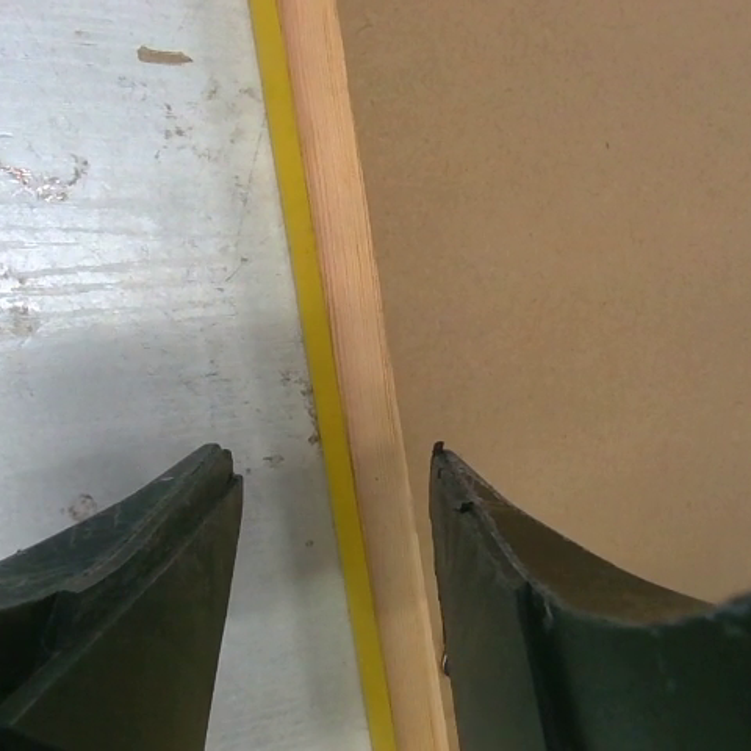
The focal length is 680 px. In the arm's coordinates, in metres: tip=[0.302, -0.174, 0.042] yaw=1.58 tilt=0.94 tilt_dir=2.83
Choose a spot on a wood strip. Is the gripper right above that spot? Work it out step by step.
Wood strip: pixel (377, 431)
Going straight down, the gripper lands at: (287, 446)
Gap right in the image ~ 0.020 m
Gap up in the image ~ 0.005 m
Image right, in the arm's axes = (cos(yaw), sin(yaw)) = (cos(1.58), sin(1.58)) = (-0.009, 1.000)
Image up, in the arm's axes = (-sin(yaw), cos(yaw)) = (-1.000, -0.009)
Move = gap right * image right + gap up * image up = 0.020 * (-0.009, 1.000) + 0.005 * (-1.000, -0.009) = (-0.005, 0.020) m
Target = tip + move = (0.302, -0.174) + (-0.005, 0.020) = (0.297, -0.154) m
Distance to move = sqrt((-0.005)**2 + 0.020**2) = 0.021 m
Lined up (within 0.02 m)? 0.021 >= 0.02, so no
